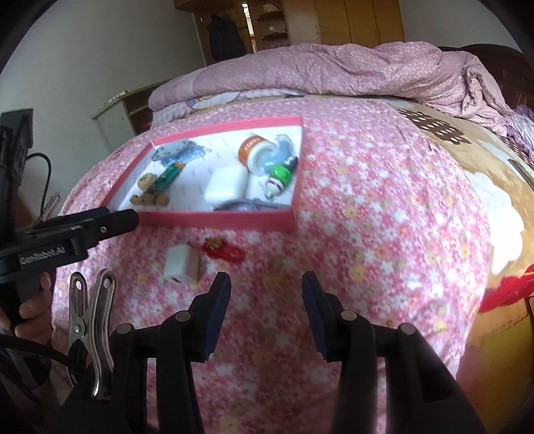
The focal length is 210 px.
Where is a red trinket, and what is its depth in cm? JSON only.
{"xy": [222, 250], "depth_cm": 17.8}
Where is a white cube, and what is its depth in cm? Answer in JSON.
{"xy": [182, 263], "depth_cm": 16.1}
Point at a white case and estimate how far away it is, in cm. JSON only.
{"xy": [224, 187], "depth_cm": 20.4}
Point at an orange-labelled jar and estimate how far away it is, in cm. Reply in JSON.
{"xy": [254, 152], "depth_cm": 20.4}
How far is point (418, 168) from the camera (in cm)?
19.8
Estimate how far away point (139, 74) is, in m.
1.371
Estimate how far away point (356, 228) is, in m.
0.170
